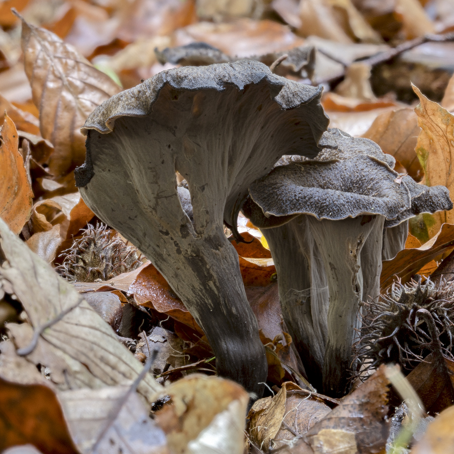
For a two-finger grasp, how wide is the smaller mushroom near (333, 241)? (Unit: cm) 4.1 cm
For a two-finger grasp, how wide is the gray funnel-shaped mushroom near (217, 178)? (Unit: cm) 4.5 cm
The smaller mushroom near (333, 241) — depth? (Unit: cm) 14.9 cm
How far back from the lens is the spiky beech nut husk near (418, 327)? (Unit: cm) 14.7 cm
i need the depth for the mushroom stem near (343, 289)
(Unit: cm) 15.5 cm
